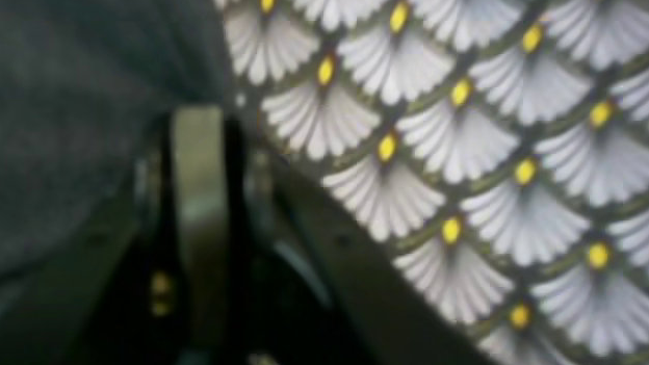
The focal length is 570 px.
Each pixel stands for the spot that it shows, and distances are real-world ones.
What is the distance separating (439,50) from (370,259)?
0.105 meters

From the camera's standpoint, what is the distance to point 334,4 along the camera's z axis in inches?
6.78

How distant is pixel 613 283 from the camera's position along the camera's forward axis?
164 millimetres

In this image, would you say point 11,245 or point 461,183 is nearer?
point 11,245

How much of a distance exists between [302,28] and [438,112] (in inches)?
1.80

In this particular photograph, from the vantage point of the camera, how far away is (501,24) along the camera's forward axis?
0.177 m

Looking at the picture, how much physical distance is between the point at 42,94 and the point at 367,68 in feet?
0.306

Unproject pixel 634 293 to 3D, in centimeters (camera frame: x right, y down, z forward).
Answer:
(7.9, 2.9, 16.5)

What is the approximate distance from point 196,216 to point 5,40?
0.101 metres

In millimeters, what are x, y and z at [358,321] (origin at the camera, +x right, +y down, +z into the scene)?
(4, 17, 69)

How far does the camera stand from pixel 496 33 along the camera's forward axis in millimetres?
176

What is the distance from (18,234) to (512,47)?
5.84 inches

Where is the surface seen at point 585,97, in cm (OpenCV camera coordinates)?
(7.1, -2.4, 17.5)

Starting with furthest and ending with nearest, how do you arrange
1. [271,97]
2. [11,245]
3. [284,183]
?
1. [271,97]
2. [11,245]
3. [284,183]

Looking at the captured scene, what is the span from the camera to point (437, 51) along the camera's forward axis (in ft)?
0.567

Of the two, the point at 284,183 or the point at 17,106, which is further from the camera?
the point at 17,106

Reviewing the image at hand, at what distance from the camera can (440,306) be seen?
0.157m

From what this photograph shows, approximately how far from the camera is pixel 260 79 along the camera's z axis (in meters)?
0.164

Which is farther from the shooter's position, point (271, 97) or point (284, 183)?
point (271, 97)

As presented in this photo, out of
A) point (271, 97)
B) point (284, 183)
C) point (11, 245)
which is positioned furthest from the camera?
point (271, 97)

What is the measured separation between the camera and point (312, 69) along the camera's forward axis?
16.7 centimetres

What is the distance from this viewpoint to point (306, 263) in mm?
83

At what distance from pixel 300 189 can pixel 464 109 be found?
84 millimetres
